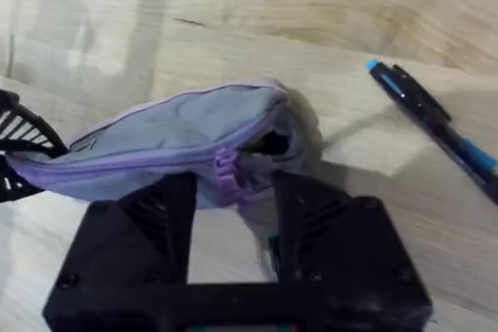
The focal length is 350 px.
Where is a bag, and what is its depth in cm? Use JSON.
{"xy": [218, 132], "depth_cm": 20.3}
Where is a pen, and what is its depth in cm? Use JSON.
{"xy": [406, 92], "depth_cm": 21.4}
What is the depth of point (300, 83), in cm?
24.9
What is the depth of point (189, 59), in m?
0.285
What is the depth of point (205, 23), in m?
0.279
